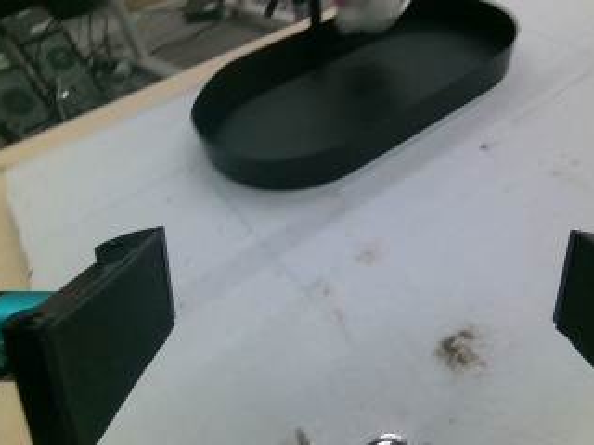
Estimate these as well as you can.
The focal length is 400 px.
viewer distance to the black oval tray near x=357, y=91 (inches): 13.8
the spot at x=528, y=227 / the black oval tray near x=357, y=91 distance (inches): 7.4
estimated depth of the spot at x=528, y=227 (inches): 9.2
distance the spot at x=405, y=338 to the spot at x=457, y=266 (inches): 2.1
the spot at x=457, y=266 or the spot at x=75, y=241 farther away: spot at x=75, y=241
the spot at x=413, y=228 observed depth (inches): 9.8
the spot at x=103, y=73 or the spot at x=405, y=338 nearer camera: spot at x=405, y=338
